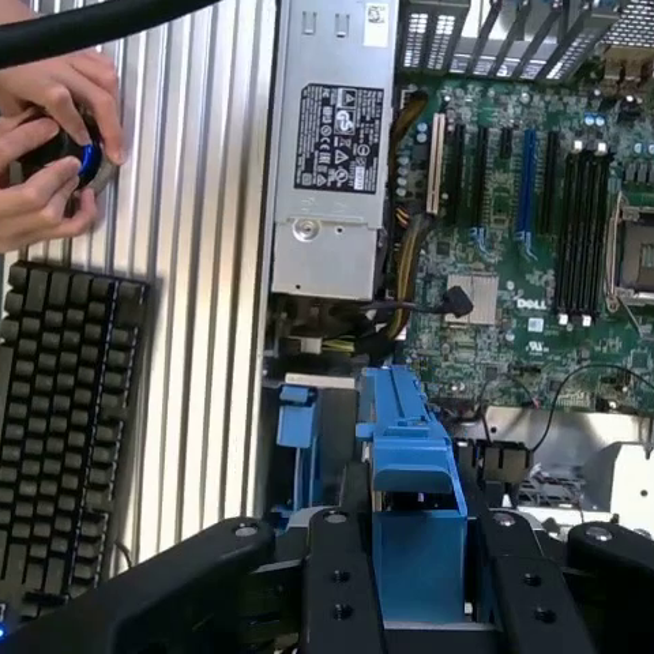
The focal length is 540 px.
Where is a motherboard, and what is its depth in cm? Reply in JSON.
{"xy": [592, 230], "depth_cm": 47.4}
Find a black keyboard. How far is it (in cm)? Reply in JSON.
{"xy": [41, 538], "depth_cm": 48.2}
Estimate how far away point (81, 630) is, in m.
0.074
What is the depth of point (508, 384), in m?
0.484
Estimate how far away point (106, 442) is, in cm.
47.7
